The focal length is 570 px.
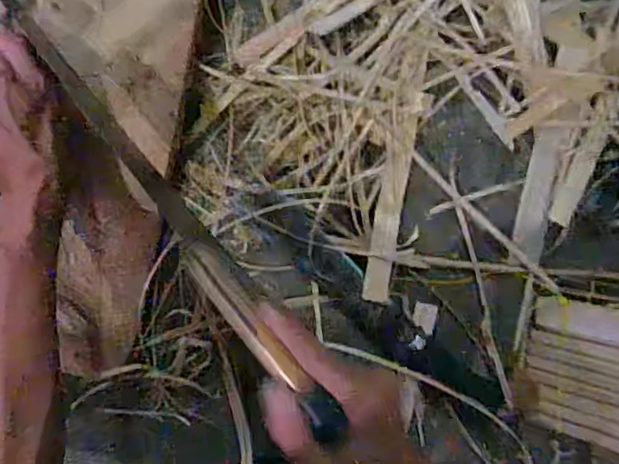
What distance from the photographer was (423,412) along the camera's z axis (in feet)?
1.786

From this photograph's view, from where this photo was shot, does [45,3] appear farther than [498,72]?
No

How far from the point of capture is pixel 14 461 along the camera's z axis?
296 mm

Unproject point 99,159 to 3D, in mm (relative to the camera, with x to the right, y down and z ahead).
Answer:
(-169, -58, 461)

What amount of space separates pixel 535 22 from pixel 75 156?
0.411m

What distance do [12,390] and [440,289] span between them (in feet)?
1.196

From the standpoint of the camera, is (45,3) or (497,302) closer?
(45,3)

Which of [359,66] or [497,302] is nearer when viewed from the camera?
[359,66]

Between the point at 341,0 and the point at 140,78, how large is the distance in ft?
0.584

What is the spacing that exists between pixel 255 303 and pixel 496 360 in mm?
234

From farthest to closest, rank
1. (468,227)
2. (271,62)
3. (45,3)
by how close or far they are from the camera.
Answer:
1. (468,227)
2. (271,62)
3. (45,3)

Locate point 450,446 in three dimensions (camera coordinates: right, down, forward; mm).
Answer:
(135, 206, 548)

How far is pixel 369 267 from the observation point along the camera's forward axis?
0.521 m

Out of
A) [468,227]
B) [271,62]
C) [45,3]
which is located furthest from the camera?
[468,227]

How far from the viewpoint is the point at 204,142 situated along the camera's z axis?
49.0 cm

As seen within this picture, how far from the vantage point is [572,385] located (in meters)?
0.526

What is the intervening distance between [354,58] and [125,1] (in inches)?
7.36

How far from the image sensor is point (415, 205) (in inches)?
20.54

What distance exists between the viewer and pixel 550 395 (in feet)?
1.758

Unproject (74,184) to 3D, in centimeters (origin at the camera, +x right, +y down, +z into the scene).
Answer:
(-18.7, -3.8, 45.5)

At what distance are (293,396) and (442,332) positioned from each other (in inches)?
9.57

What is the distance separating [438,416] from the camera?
1.798 ft

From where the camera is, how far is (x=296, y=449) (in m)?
0.329
